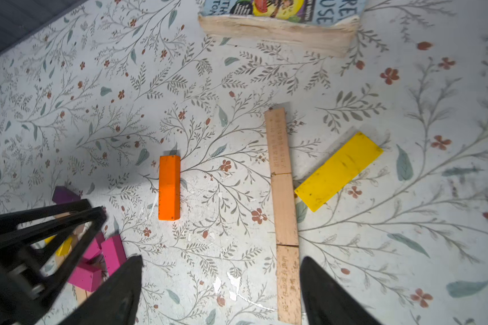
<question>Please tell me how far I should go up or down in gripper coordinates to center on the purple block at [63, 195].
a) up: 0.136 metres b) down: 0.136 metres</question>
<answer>b</answer>
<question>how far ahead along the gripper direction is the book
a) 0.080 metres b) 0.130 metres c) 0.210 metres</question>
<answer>c</answer>
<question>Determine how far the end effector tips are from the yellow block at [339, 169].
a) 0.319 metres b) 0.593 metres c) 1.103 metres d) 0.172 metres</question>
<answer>d</answer>
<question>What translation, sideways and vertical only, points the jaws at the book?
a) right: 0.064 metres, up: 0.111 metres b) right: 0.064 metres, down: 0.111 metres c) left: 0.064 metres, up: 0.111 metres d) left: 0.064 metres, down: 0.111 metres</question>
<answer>a</answer>
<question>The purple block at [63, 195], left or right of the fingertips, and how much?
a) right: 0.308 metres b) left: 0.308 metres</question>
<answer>b</answer>
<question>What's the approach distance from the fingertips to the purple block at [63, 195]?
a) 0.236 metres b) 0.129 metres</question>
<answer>a</answer>
